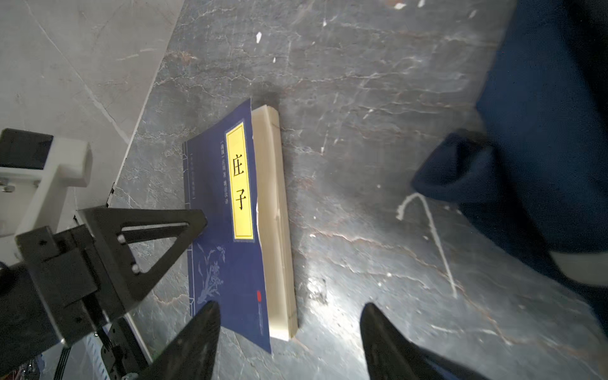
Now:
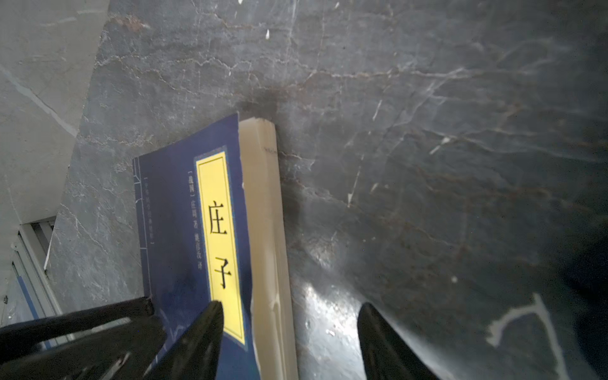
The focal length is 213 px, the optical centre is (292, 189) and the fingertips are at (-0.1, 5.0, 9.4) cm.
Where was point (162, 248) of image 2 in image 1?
[200, 199]
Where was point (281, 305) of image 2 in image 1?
[281, 217]
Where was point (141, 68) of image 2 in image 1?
[189, 84]
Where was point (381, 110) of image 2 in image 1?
[338, 97]
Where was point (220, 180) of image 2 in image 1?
[240, 139]
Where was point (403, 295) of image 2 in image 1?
[353, 201]
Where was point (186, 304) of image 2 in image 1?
[217, 232]
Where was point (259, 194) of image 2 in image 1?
[268, 148]
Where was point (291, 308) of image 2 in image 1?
[288, 223]
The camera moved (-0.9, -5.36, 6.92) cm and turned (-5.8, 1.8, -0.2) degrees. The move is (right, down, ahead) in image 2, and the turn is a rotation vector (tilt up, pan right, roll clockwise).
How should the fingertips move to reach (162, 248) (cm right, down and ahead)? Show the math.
Same point in image 1: (200, 199)
Lens distortion: small
Corrected for the turn = (200, 199) rotated by (5.8, -1.8, 0.2) degrees = (192, 177)
Parallax in y = 177 - 248 = -71 px
Pixels from centre = 177 - 189 = -12 px
Depth = (focal length * move down - pixels from centre * move ahead) / parallax = (213 * (-5.36) - (-12) * 6.92) / (-71) = (-1141.68 - (-83.04)) / (-71) = -1058.64 / (-71) = 14.9 cm
Right of the camera ~ -9.1 cm
Down from the camera ~ 3.8 cm
Offset = (right, down, depth) - fingertips = (-9.1, 3.8, 14.9) - (-0.1, 5.0, 9.4) = (-9.0, -1.2, 5.5) cm
Between the fingers? no
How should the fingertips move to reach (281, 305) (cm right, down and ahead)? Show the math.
Same point in image 1: (281, 217)
Lens distortion: small
Corrected for the turn = (281, 217) rotated by (5.8, -1.8, 0.2) degrees = (274, 195)
Parallax in y = 195 - 305 = -110 px
Pixels from centre = 195 - 189 = 6 px
Depth = (focal length * move down - pixels from centre * move ahead) / parallax = (213 * (-5.36) - 6 * 6.92) / (-110) = (-1141.68 - 41.52) / (-110) = -1183.2 / (-110) = 10.8 cm
Right of the camera ~ -0.5 cm
Down from the camera ~ 5.5 cm
Offset = (right, down, depth) - fingertips = (-0.5, 5.5, 10.8) - (-0.1, 5.0, 9.4) = (-0.4, 0.5, 1.4) cm
Between the fingers? maybe
